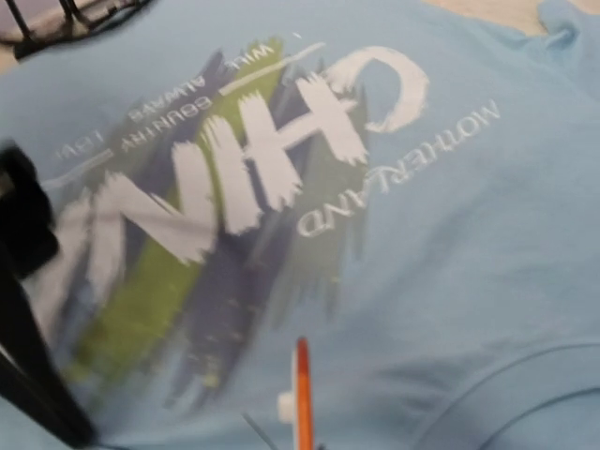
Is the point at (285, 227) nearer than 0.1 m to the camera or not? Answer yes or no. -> no
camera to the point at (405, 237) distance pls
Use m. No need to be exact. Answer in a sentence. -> It's roughly 0.23 m from the lens.
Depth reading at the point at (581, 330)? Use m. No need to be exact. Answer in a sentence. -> It's 0.18 m away.
